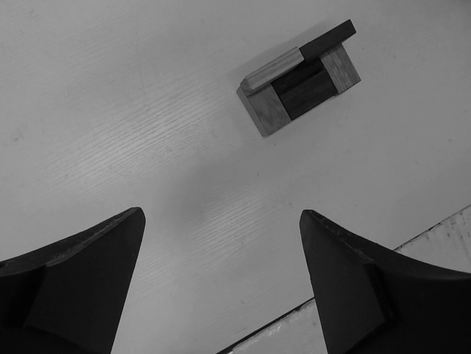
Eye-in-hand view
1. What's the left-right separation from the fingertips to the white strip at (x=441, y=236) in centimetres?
It comes to 28.3cm to the right.
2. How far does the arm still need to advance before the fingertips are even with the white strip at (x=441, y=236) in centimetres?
The white strip at (x=441, y=236) is 10.4cm ahead.
